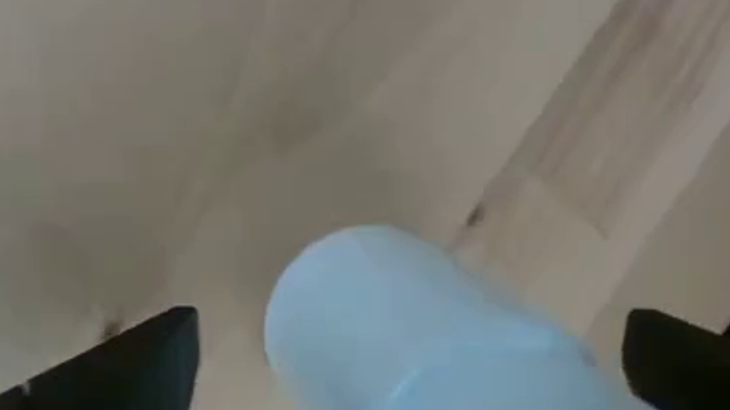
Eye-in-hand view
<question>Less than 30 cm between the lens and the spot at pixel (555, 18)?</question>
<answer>yep</answer>
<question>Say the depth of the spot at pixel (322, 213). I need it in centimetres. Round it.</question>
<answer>12</answer>
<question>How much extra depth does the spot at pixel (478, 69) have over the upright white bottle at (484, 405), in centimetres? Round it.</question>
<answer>5</answer>
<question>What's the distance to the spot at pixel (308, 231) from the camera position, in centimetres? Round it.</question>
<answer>12</answer>
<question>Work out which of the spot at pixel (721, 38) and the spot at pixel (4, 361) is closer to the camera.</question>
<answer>spot at pixel (4, 361)</answer>
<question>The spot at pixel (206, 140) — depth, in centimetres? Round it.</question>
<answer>11</answer>
